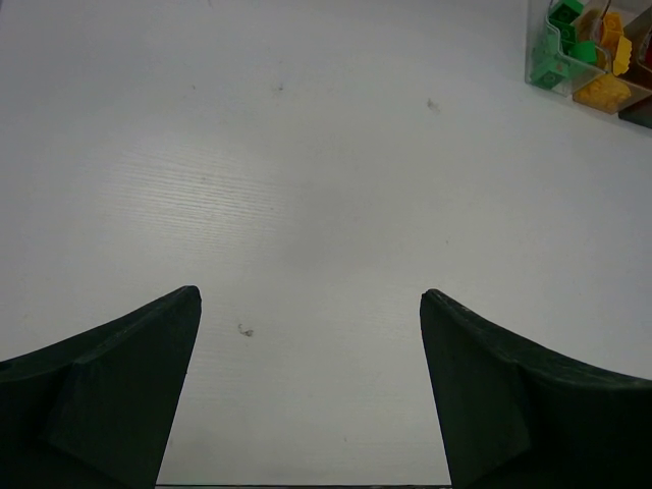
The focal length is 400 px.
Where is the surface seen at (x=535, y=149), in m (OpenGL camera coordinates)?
(0.285, 0.136, -0.528)

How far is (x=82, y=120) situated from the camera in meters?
0.395

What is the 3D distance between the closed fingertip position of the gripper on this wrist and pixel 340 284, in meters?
0.279

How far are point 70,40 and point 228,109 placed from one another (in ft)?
0.567

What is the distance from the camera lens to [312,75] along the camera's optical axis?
467mm

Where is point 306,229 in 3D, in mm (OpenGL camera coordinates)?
(-17, 23, -429)

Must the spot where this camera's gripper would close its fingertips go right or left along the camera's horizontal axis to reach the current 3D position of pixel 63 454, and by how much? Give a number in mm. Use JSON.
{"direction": "left", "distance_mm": 42}

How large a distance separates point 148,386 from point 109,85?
0.405m

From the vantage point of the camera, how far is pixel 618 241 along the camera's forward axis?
53.2 centimetres

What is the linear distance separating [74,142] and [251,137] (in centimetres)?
17.4

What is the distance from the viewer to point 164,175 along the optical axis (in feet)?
1.326

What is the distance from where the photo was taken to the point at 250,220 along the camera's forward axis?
1.365 feet

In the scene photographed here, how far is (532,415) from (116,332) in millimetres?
92

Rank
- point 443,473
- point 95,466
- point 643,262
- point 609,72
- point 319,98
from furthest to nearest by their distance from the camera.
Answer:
point 643,262 → point 609,72 → point 319,98 → point 443,473 → point 95,466

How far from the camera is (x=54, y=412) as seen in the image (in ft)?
0.228

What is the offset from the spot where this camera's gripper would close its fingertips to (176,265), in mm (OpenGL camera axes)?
(-137, 3, -241)

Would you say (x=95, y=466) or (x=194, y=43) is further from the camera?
(x=194, y=43)

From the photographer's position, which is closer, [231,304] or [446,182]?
[231,304]

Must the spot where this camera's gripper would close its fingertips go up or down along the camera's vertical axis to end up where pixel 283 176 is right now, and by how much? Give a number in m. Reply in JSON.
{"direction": "up", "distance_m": 0.097}

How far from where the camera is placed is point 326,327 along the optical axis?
0.414 metres

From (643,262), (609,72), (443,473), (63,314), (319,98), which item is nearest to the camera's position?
(63,314)

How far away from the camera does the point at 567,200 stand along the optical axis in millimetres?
524

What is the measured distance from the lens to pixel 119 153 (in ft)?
1.305

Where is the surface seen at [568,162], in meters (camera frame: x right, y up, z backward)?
(0.337, 0.120, -0.538)

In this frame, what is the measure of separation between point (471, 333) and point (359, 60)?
464 mm

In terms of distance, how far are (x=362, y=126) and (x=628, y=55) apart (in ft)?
1.233

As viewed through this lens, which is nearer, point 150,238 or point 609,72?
point 150,238
